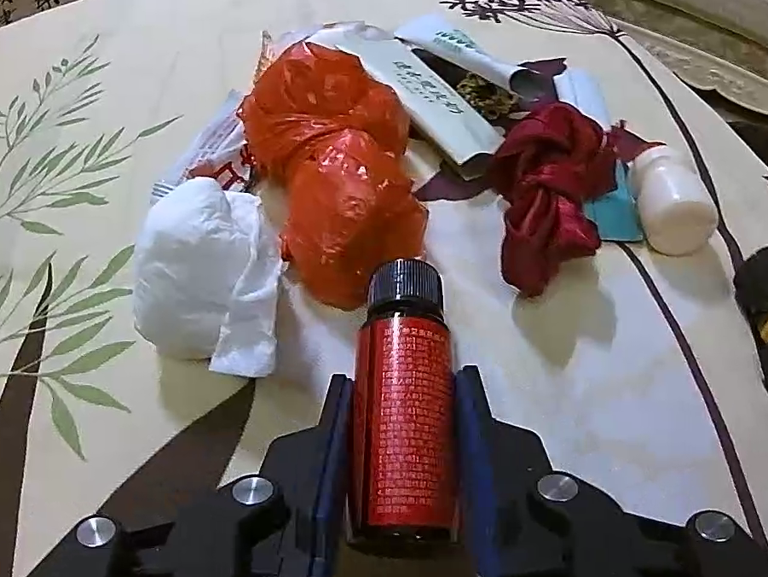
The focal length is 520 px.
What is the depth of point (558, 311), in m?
0.147
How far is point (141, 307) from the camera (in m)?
0.119
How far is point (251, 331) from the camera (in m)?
0.114
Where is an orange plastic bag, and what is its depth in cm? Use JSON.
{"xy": [327, 132], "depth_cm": 15.3}
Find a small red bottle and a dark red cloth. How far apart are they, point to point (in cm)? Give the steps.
Small red bottle: pixel (403, 491), depth ≈ 9.2 cm
Dark red cloth: pixel (555, 163), depth ≈ 16.3 cm
Offset across the image ≈ 9.0 cm
Depth offset = 16.3 − 9.2 = 7.1 cm
Straight-line distance = √(offset across the image² + depth offset²) = √(9.0² + 7.1²) = 11.5 cm
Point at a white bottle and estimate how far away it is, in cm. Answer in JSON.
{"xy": [678, 213], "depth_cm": 14.9}
